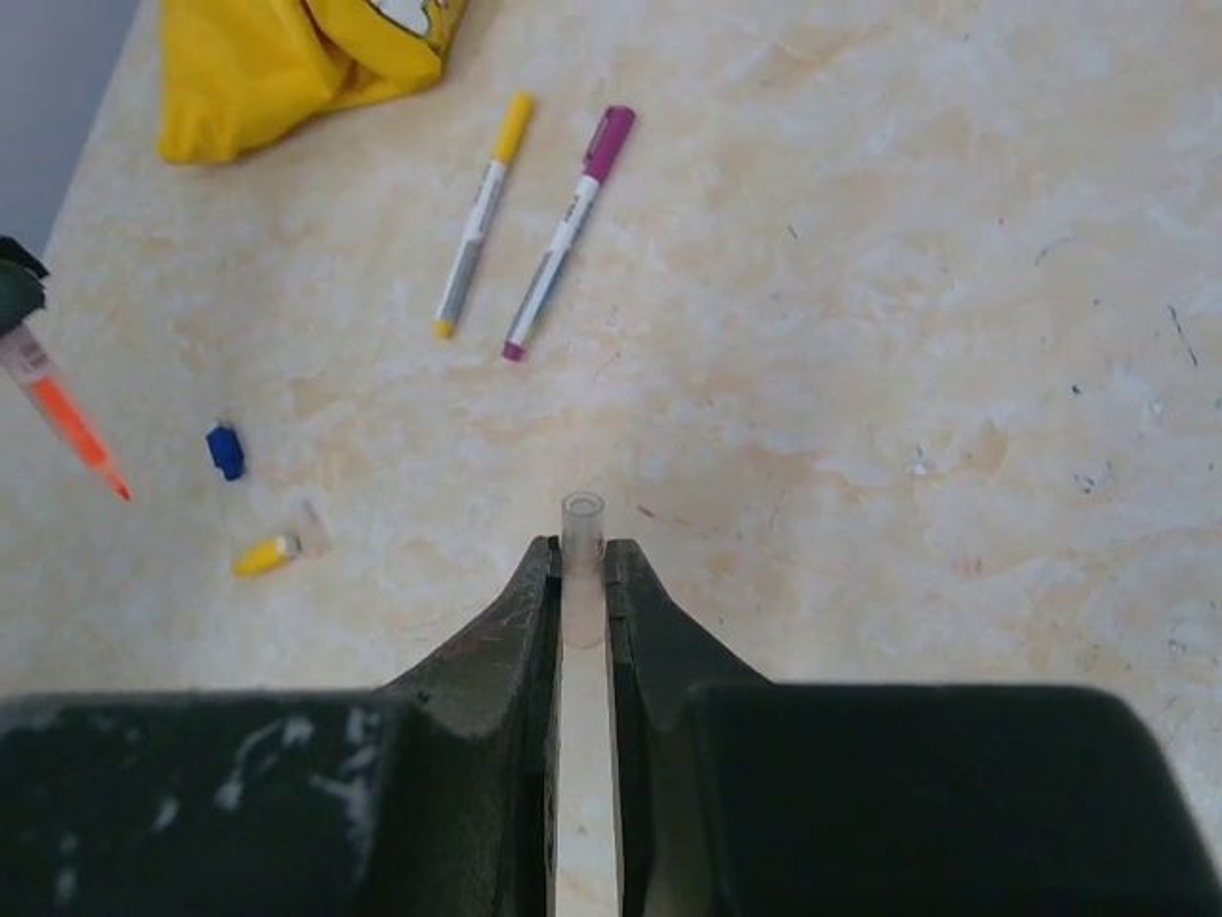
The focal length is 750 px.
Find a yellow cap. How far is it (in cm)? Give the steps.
Position in the image: (268, 554)
Edges: (234, 575), (297, 538)
Span in pixels = √((297 − 234)² + (575 − 538)²) = 73 px
Real span ≈ 4.1 cm
Distance = focal length × real span / span in pixels = 750 × 4.1 / 73 = 42.1 cm
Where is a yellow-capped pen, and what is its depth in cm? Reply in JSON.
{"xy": [482, 214], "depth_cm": 39.6}
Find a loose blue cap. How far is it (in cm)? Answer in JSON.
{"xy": [226, 451], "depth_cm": 43.1}
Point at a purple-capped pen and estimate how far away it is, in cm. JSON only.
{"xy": [568, 230], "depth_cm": 37.3}
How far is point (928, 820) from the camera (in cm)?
3.1
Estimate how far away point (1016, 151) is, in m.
0.30
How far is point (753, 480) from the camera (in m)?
0.32
